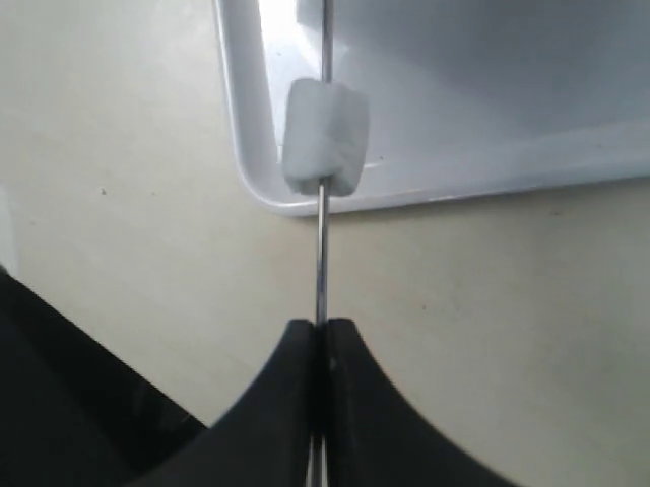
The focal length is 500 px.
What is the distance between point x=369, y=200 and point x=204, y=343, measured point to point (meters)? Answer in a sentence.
Point x=204, y=343 lies at a distance from point x=369, y=200 of about 0.124 meters.
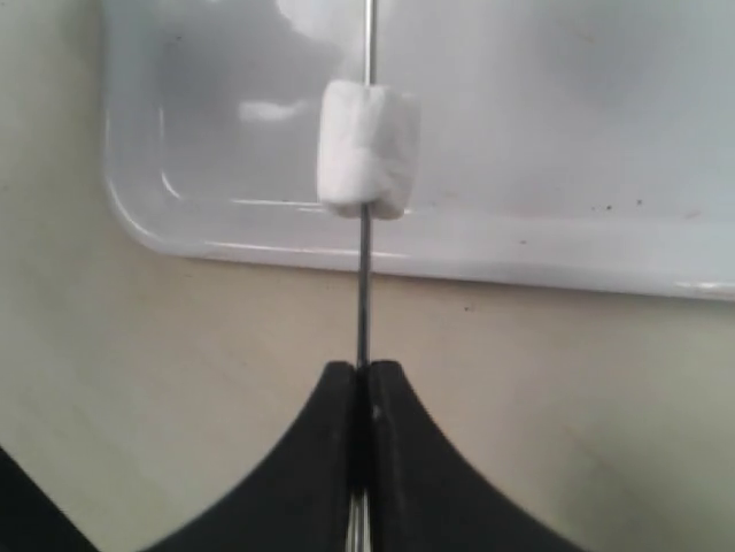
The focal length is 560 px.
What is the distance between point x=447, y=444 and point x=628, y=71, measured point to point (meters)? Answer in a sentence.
Point x=628, y=71 lies at a distance from point x=447, y=444 of about 0.113 meters.
